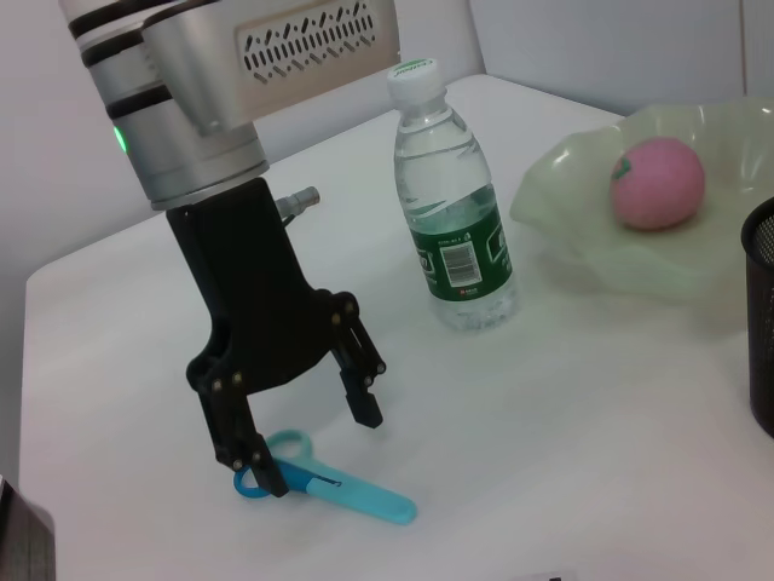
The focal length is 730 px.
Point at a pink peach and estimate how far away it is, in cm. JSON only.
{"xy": [656, 182], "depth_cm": 50.4}
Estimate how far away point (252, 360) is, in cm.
34.7
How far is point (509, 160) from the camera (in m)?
0.712
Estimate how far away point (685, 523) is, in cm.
33.9
